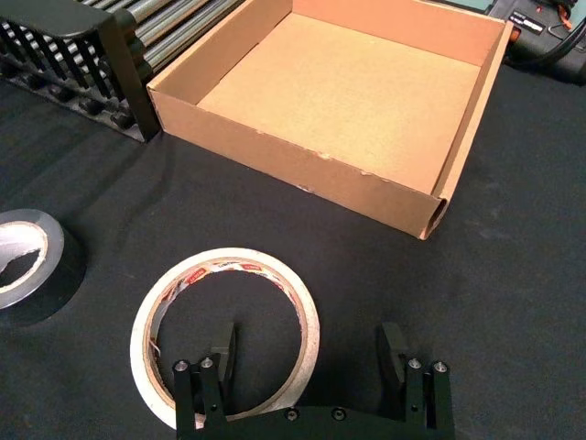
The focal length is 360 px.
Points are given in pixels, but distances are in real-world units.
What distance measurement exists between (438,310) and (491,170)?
0.375 feet

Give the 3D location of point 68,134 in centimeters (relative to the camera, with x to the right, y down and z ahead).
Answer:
(-16.8, -6.7, 26.4)

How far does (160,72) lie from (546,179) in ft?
0.883

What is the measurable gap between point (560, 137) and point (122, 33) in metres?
0.303

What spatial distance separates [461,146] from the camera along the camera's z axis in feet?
0.667

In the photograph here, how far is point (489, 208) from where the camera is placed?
22.8 centimetres

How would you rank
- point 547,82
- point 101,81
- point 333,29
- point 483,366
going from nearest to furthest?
point 483,366 → point 101,81 → point 547,82 → point 333,29

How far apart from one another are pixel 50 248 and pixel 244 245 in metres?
0.099

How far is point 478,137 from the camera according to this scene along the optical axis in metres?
0.263

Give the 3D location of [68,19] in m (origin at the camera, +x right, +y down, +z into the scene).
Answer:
(-0.119, -0.108, 0.187)

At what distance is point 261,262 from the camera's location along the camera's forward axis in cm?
20.1

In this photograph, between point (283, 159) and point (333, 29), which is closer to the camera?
point (283, 159)

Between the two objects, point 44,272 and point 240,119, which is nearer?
point 44,272

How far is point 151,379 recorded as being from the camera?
16.6 centimetres

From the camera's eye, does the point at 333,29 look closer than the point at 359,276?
No

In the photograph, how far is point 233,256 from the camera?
203 mm

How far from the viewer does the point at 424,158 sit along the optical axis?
25.0 cm

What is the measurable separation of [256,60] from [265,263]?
200 mm

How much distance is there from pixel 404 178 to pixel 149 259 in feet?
0.552

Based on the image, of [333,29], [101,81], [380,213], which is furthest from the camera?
[333,29]

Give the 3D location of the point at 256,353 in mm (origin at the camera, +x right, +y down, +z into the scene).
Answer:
(-19, 64, 179)

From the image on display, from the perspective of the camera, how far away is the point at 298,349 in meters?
0.180

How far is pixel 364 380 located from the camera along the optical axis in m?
0.172
